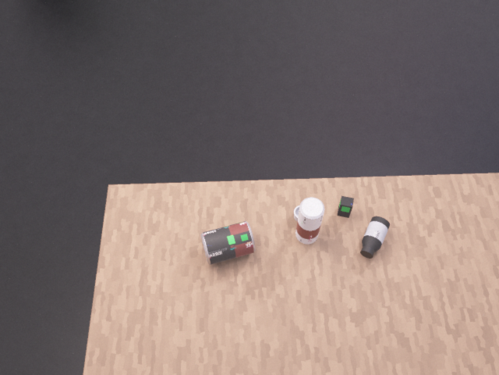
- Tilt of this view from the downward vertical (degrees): 31
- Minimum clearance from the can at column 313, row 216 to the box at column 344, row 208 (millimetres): 64
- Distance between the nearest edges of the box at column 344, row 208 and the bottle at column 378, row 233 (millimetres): 49
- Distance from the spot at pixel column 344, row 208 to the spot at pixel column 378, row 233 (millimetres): 96
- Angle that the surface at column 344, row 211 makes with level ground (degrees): 90
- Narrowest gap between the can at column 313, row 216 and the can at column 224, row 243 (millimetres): 105
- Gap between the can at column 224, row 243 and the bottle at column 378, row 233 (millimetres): 238
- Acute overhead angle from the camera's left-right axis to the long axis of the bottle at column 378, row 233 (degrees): 62
